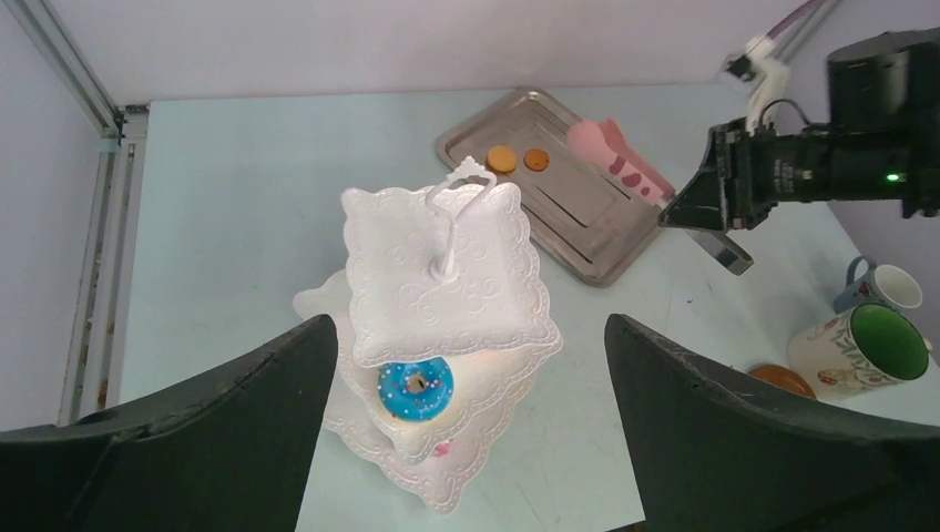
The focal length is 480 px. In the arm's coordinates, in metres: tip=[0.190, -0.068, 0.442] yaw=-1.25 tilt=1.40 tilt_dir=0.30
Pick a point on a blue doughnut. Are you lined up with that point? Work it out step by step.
Blue doughnut: pixel (416, 385)
Where the gripper would land if lowered vertically: (418, 456)
Gap right in the picture: about -0.006 m
Gap up in the picture: about 0.060 m
Picture right, in the arm's axes = (cos(yaw), sin(yaw)) = (cos(-1.25), sin(-1.25)) = (0.315, -0.949)
Picture up, in the arm's axes = (-sin(yaw), cos(yaw)) = (0.949, 0.315)
Move = gap right * picture right + gap up * picture up = -0.006 * (0.315, -0.949) + 0.060 * (0.949, 0.315) = (0.055, 0.025) m
Target = tip + move = (0.190, -0.068) + (0.055, 0.025) = (0.245, -0.043) m
Distance to move = sqrt(0.055^2 + 0.025^2) = 0.060 m
Lined up (within 0.02 m)? 0.060 >= 0.02, so no
